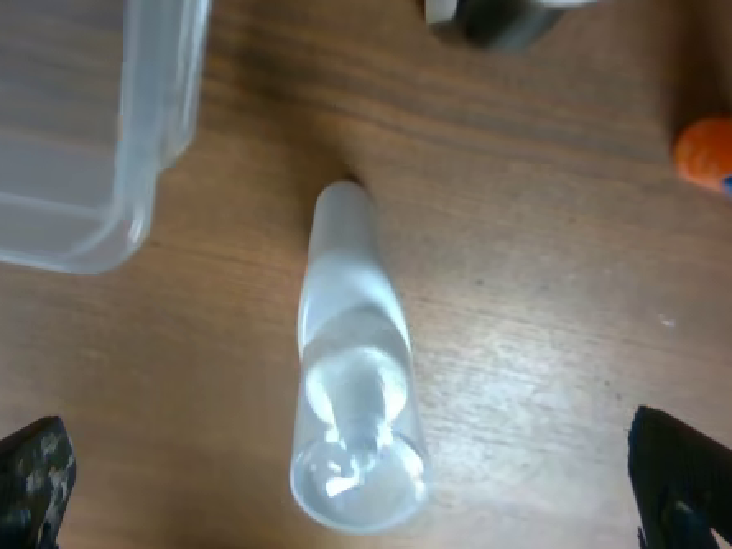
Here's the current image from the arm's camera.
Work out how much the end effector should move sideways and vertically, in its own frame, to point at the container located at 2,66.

Left 133 millimetres, then up 51 millimetres

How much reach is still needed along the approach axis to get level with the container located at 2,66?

152 millimetres

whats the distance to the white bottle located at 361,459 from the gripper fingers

22 millimetres

